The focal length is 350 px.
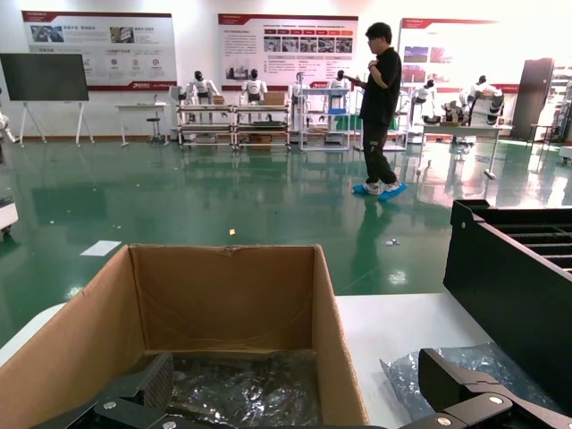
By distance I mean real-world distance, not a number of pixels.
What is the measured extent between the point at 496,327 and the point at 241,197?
137.41 inches

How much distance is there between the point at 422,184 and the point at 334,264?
2.549 m

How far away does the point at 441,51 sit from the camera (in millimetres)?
6675

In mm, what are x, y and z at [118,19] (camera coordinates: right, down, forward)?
(-3061, -3590, 6426)

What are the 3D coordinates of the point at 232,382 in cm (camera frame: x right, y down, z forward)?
(-5.8, 19.2, 39.5)

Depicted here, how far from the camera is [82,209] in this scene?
3.405 meters

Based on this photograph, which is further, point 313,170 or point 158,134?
point 158,134

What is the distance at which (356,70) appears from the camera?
22.881 ft

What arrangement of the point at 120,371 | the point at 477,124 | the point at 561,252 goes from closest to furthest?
the point at 120,371 < the point at 561,252 < the point at 477,124

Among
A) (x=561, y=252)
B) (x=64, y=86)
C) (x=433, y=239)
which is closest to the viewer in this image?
(x=561, y=252)

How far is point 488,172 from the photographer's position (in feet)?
16.314

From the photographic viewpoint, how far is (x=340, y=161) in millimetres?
5714

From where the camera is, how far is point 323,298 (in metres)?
0.362

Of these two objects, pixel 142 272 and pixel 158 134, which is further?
pixel 158 134

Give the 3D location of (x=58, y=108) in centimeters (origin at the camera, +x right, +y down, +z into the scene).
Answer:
(-435.0, -201.8, 670.4)

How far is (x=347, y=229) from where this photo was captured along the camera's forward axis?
10.137 feet

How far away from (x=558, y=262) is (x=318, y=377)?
363 mm

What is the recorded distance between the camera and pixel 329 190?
13.734 ft

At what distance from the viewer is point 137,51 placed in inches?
260.26

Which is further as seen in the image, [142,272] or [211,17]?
[211,17]

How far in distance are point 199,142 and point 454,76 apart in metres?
5.169

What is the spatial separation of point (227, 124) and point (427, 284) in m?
5.243

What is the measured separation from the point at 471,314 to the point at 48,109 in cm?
809.0
